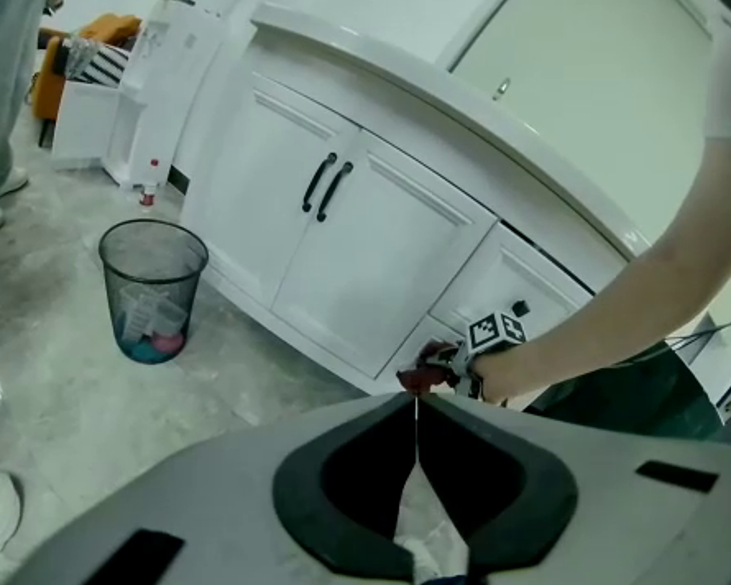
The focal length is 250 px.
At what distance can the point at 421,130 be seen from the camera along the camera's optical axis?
356 millimetres

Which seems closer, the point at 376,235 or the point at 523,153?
the point at 523,153

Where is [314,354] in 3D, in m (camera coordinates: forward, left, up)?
(0.581, 0.120, -0.144)

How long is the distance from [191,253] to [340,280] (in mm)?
382

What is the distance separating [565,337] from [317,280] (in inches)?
17.54

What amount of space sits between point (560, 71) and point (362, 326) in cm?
124.5

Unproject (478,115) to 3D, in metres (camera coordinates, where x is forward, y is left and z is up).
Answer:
(0.291, -0.160, 0.265)

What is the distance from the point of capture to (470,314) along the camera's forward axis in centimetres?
44.9

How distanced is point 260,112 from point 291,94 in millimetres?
76

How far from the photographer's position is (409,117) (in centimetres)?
35.3

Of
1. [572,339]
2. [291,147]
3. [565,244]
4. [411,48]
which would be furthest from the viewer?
[411,48]

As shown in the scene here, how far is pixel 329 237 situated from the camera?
0.47 meters

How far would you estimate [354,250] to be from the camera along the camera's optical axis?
469 mm

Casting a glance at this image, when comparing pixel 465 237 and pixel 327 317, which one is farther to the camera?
pixel 327 317

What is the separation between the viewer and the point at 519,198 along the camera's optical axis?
13.66 inches

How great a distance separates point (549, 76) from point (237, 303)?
136.6cm

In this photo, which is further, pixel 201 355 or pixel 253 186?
pixel 201 355

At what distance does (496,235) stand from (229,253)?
0.57 m

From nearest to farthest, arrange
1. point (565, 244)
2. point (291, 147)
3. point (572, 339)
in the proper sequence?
point (572, 339), point (565, 244), point (291, 147)

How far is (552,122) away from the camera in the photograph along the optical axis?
0.68 meters

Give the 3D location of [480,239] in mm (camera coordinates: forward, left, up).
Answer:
(393, -199, 93)

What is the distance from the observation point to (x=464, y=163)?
35.6 centimetres

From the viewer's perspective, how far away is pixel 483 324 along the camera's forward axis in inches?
14.60
